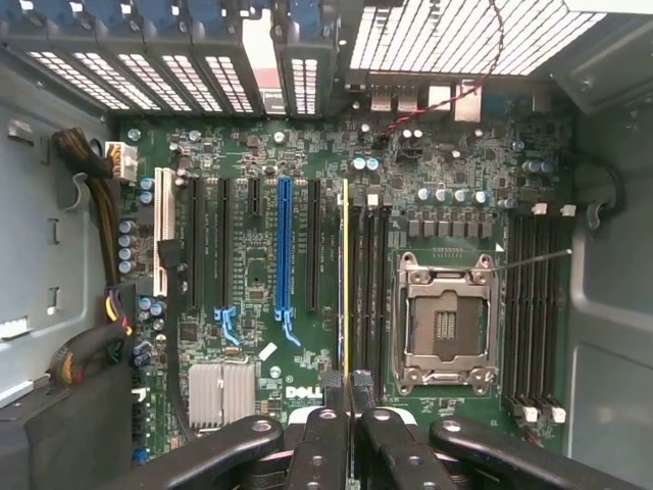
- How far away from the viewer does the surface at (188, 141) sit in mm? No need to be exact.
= 279
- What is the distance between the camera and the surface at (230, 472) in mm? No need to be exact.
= 92
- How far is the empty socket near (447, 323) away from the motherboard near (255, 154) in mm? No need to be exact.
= 181
